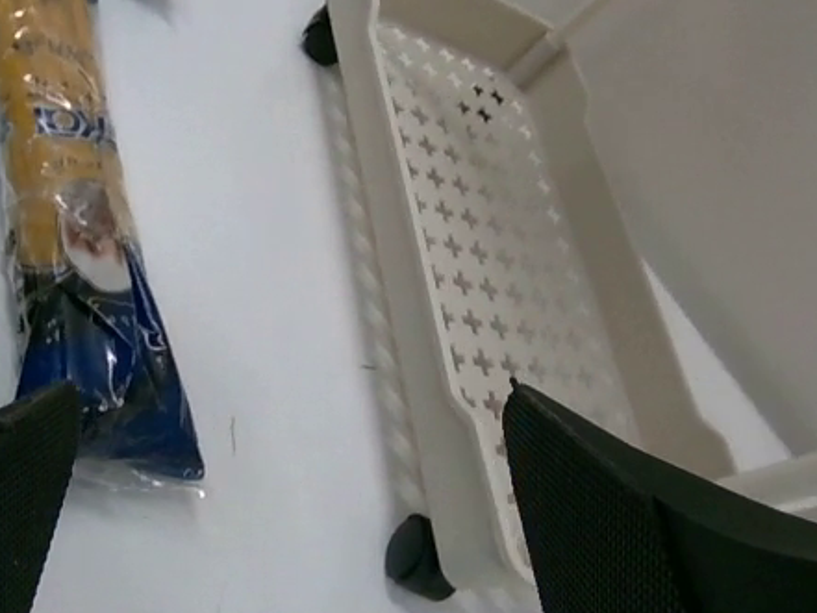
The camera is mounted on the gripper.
[request] Is the packet near (93,330) less than 7 cm away from the gripper tips or not? Return a boolean.
[reply] false
